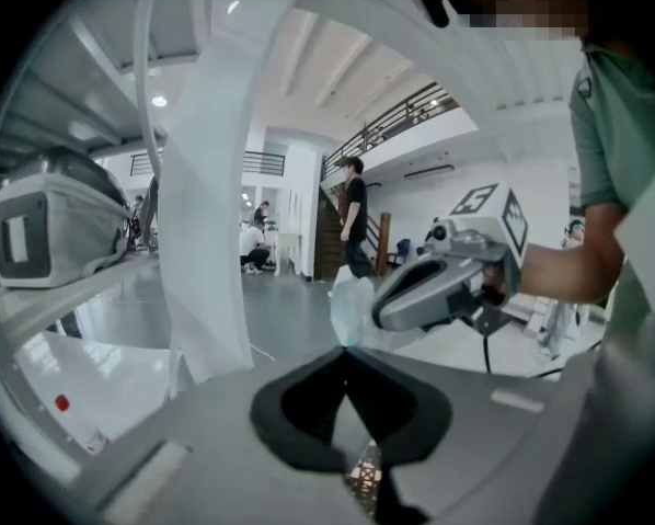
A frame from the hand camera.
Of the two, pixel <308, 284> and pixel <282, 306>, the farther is pixel <308, 284>.
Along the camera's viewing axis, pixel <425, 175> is 9.3 ft out.
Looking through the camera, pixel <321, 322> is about 4.9 ft away.
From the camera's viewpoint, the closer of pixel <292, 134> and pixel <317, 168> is pixel <317, 168>.
